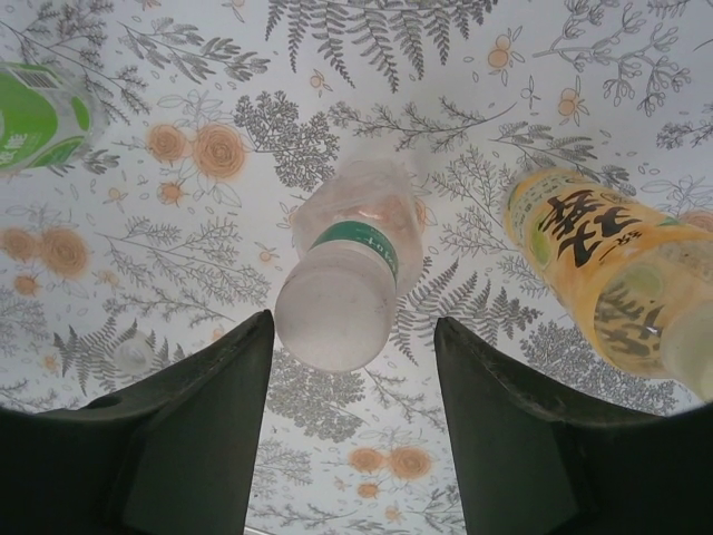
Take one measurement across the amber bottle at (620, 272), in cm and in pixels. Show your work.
Physical size ≈ 6.4 cm
Opposite edges: (591, 345), (647, 206)
Size in pixels = √((647 − 591)² + (345 − 206)²) = 150 px
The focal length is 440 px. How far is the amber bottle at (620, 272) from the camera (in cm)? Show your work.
Distance = focal length × physical size / size in pixels = 440 × 6.4 / 150 = 18.8 cm
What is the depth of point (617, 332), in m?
0.166
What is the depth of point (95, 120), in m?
0.335
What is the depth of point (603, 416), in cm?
6.6
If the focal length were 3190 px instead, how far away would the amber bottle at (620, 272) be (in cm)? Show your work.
Distance = focal length × physical size / size in pixels = 3190 × 6.4 / 150 = 136.1 cm
